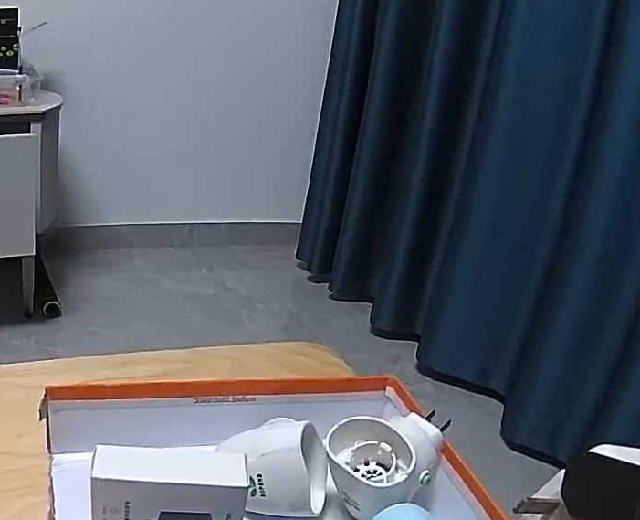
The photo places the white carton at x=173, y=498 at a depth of 27 centimetres.
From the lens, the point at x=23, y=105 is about 122 centimetres away.
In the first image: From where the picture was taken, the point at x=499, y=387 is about 132 centimetres away.
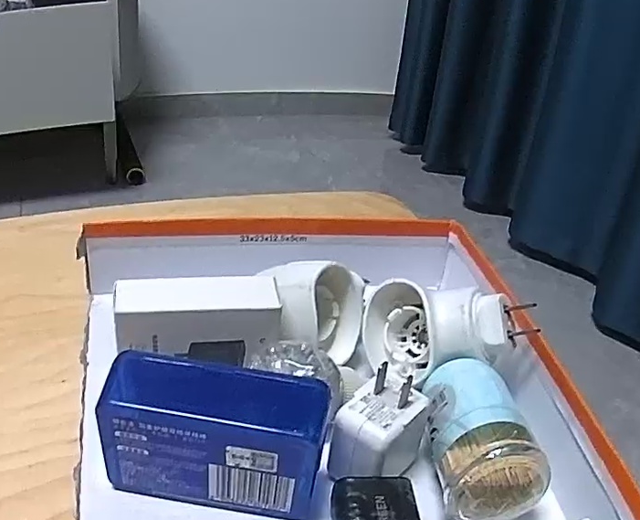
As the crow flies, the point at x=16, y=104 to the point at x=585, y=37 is 100 centimetres.
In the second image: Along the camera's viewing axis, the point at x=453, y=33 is 146 centimetres out.
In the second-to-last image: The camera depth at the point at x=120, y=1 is 150 centimetres.
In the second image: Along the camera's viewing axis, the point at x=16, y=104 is 109 centimetres out.
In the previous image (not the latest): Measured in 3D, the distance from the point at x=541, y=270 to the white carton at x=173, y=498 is 106 centimetres.
